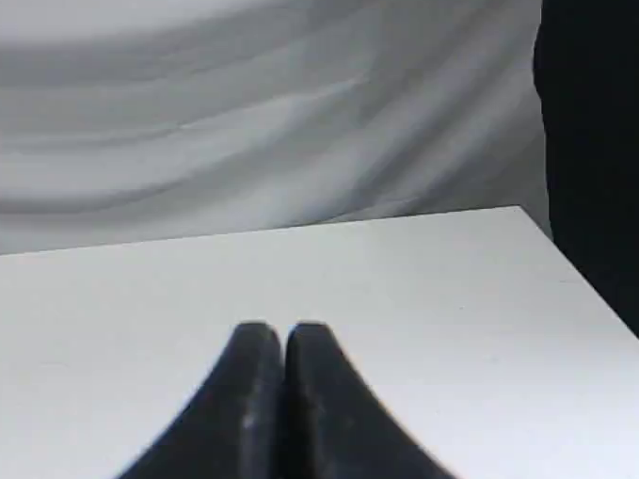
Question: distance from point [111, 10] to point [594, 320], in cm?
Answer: 80.7 centimetres.

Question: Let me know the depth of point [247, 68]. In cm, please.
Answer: 119.4 centimetres.

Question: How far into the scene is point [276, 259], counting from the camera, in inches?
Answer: 25.8 inches.

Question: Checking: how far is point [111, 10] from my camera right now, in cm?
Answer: 112.5 centimetres.

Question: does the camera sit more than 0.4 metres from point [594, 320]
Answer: Yes.

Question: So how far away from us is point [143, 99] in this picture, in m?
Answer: 1.200 metres.

